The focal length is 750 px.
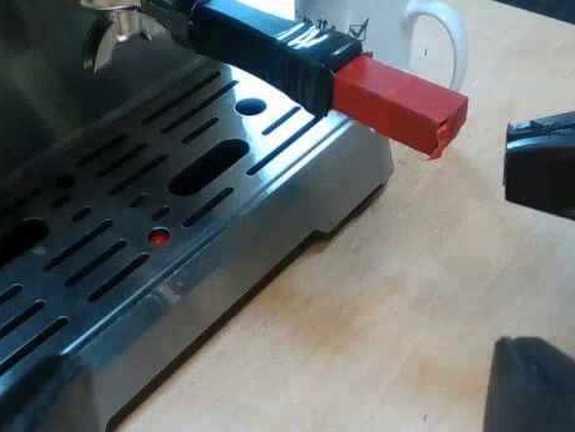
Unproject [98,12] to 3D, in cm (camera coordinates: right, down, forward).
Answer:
(-8.3, -8.9, 33.2)

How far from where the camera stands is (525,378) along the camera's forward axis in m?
0.104

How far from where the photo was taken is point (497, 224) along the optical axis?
1.479ft

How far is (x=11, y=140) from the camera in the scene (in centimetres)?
38.5

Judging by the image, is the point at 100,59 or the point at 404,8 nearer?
the point at 100,59

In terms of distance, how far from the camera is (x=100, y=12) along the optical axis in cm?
33.1

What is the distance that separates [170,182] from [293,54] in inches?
5.30

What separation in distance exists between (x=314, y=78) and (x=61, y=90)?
0.177m

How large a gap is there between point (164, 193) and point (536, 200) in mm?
200

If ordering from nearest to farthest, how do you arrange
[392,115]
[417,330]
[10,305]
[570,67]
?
[392,115]
[10,305]
[417,330]
[570,67]

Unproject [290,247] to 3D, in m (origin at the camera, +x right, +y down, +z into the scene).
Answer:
(0.002, 0.017, 0.397)

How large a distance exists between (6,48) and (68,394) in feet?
0.974

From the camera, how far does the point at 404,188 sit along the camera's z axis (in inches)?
18.72

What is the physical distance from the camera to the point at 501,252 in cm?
43.3

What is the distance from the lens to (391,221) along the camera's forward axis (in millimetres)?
453

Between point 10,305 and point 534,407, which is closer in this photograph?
point 534,407

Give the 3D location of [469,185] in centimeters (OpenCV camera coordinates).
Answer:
(11.5, -1.9, 47.8)

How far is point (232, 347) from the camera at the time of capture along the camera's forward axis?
0.382 m

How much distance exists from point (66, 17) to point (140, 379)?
0.187 m

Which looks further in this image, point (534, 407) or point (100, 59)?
point (100, 59)

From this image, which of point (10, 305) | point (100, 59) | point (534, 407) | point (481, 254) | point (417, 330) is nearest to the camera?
point (534, 407)

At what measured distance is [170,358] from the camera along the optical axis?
1.126ft

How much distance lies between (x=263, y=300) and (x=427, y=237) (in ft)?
0.353
